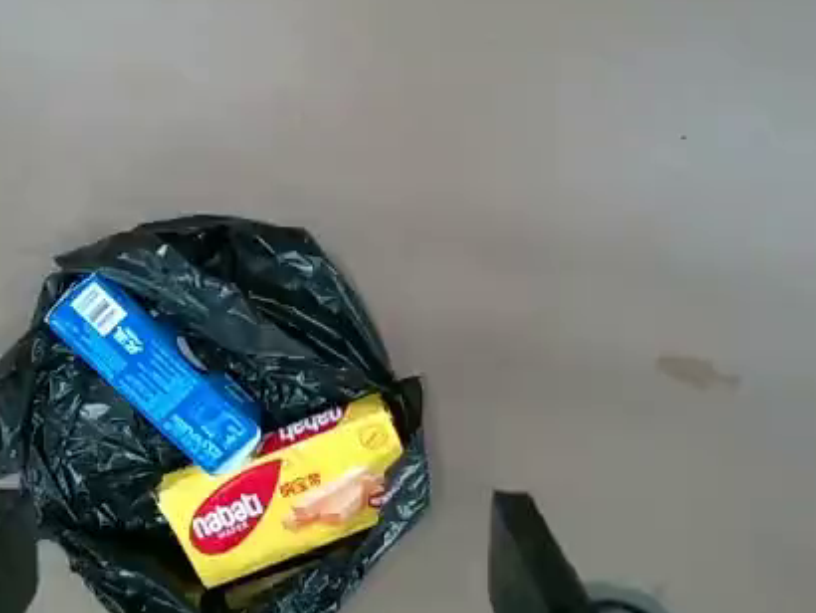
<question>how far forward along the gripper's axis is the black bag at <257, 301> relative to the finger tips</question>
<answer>43.7 cm</answer>
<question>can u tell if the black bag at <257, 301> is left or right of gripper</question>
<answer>Left</answer>
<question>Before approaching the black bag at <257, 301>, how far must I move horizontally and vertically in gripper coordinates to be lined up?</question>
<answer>3.8 cm left; 4.2 cm down</answer>
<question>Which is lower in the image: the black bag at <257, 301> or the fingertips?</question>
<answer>The fingertips</answer>
